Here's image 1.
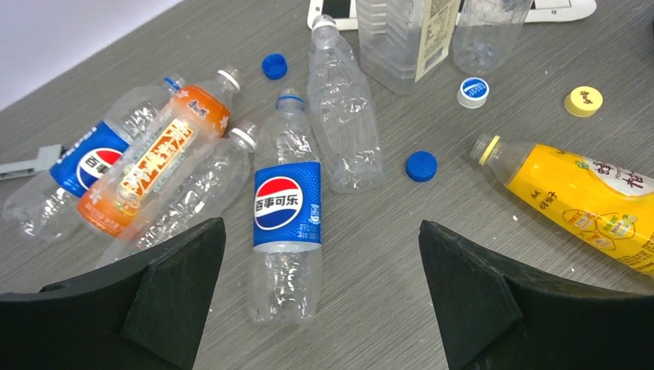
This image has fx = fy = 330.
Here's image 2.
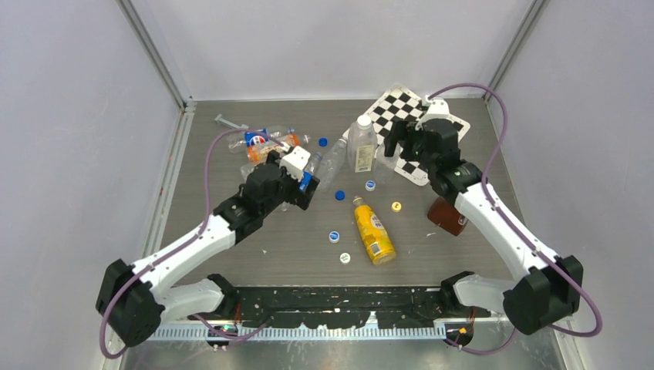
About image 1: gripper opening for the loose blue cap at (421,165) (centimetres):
3
